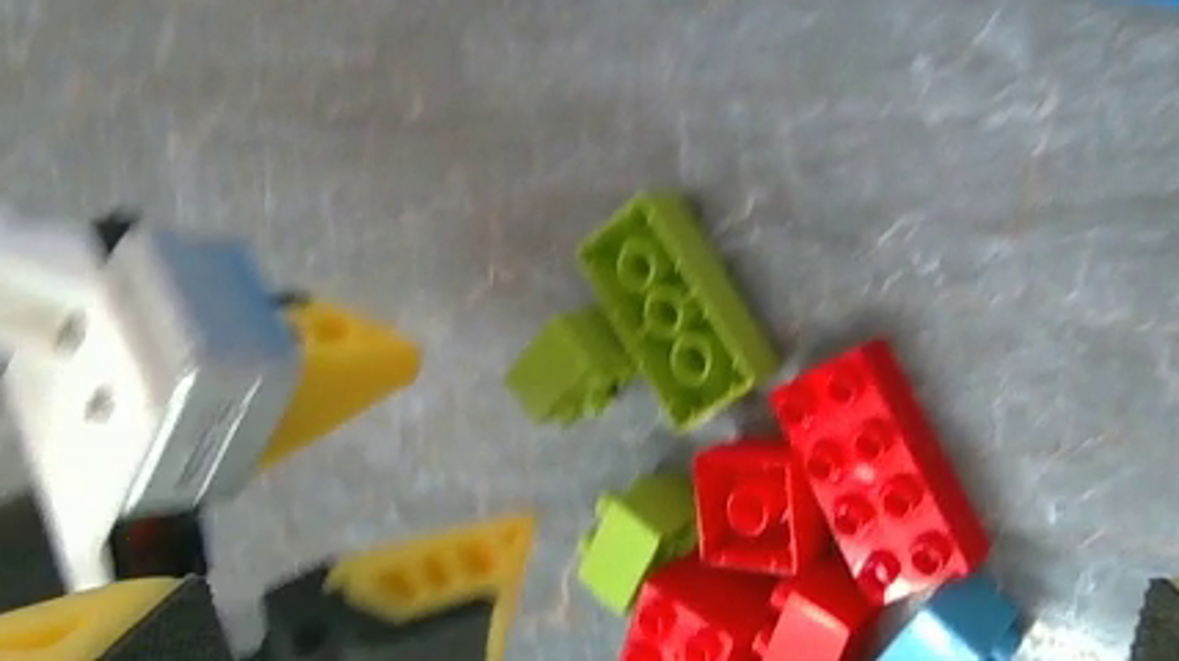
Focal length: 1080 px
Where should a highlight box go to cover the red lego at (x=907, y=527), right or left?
right

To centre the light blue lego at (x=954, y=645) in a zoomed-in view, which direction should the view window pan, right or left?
right

